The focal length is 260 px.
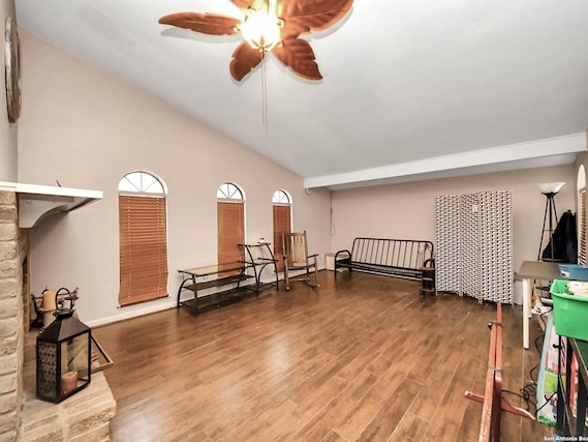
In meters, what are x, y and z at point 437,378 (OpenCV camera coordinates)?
(1.24, 1.35, 2.21)

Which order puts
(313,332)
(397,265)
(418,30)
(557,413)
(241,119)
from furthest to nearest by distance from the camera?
(397,265) → (241,119) → (313,332) → (418,30) → (557,413)

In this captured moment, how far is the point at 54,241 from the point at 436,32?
178 inches

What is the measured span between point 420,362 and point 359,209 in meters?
4.55

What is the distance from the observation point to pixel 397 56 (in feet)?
7.92

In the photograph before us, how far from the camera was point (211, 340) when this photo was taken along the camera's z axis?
3.04m

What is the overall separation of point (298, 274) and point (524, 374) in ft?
14.5

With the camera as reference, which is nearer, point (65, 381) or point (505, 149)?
point (65, 381)

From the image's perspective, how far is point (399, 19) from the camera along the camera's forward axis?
2050mm

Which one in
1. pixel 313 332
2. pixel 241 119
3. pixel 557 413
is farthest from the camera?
pixel 241 119

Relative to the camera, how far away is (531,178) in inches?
171

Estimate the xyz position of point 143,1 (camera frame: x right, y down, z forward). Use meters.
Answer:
(-1.32, -1.92, 2.33)

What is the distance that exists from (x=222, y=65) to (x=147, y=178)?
2048mm

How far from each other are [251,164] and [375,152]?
7.76ft

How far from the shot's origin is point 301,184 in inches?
248

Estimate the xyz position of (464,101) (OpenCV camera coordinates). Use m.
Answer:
(1.89, -1.32, 2.83)

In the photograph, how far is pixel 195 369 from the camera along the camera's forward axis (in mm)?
2476

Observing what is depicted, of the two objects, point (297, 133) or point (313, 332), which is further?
point (297, 133)

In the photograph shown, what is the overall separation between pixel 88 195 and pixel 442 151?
4328mm

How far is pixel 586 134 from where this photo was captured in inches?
114

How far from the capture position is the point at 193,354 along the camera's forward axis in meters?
2.74

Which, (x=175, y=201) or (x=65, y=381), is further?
(x=175, y=201)

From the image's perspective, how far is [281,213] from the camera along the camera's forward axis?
593cm
